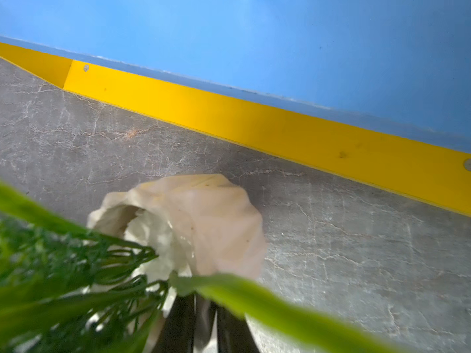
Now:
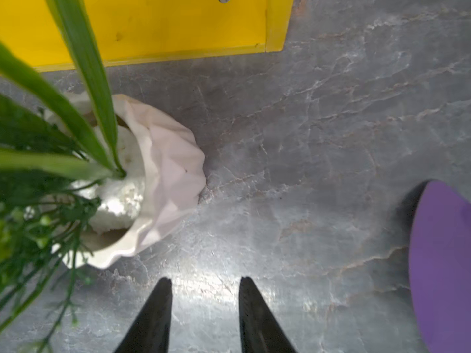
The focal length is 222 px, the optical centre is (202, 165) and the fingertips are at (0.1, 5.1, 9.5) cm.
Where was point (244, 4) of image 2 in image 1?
out of view
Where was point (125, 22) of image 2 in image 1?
[353, 146]
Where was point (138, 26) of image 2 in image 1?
[365, 155]
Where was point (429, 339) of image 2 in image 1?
out of view
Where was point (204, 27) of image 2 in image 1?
[438, 182]
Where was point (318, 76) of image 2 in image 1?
out of view
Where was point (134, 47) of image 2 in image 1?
[352, 168]
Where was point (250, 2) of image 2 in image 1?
out of view
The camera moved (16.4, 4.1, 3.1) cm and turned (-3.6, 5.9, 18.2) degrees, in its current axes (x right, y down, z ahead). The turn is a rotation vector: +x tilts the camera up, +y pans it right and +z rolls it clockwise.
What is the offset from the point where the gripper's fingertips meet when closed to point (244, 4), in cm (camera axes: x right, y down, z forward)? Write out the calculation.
Match in image 1: out of view, so can't triangulate
Estimated depth ≈ 15.9 cm
Right of the camera ≈ 3.0 cm
Down from the camera ≈ -10.8 cm
From the fingertips = (right, down, depth) - fingertips = (3.0, -10.8, 15.9) - (0.1, 5.1, 9.5) = (2.9, -15.9, 6.4) cm
Is that point where the fingertips would close? no
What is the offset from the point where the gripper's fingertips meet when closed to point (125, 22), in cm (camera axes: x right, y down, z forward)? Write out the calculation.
Match in image 1: (353, 146)
Lens distortion: small
With the camera's turn undone = (353, 146) rotated by (3.6, -5.9, -18.2) degrees = (309, 93)
Shift in x = 309 - 125 = 184 px
Pixels from centre = 309 - 202 = 107 px
Depth = (focal length * move right - pixels from centre * move ahead) / shift = (222 * 16.4 - 107 * 3.1) / 184 = (3640.8 - 331.7) / 184 = 3309.1 / 184 = 18.0 cm
Right of the camera ≈ -6.3 cm
Down from the camera ≈ -10.9 cm
From the fingertips = (right, down, depth) - fingertips = (-6.3, -10.9, 18.0) - (0.1, 5.1, 9.5) = (-6.4, -16.0, 8.5) cm
Is that point where the fingertips would close? no
